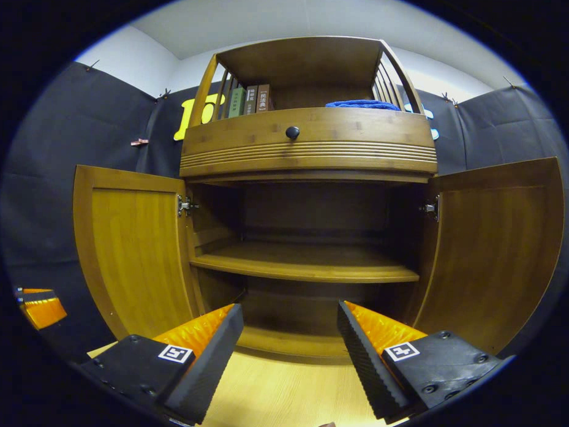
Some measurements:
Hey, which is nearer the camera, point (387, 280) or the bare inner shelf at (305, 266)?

point (387, 280)

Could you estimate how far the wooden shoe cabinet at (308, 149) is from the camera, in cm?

32.4

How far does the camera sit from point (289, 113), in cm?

33.5

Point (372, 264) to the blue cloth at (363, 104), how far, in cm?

44.3

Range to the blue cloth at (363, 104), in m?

0.384

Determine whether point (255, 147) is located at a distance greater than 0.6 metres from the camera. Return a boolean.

false

